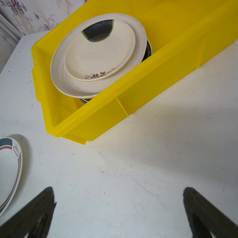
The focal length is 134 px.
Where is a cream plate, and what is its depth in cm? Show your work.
Position in the image: (100, 55)
Edge pixels: (66, 70), (133, 31)
Span in the image = √((133 - 66)² + (70 - 31)²) = 78 px
Physical span ≈ 14.9 cm
Distance from the camera = focal length × physical span / span in the image = 134 × 14.9 / 78 = 25.6 cm
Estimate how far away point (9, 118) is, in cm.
40.2
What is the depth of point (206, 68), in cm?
24.8
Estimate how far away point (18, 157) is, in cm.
31.8
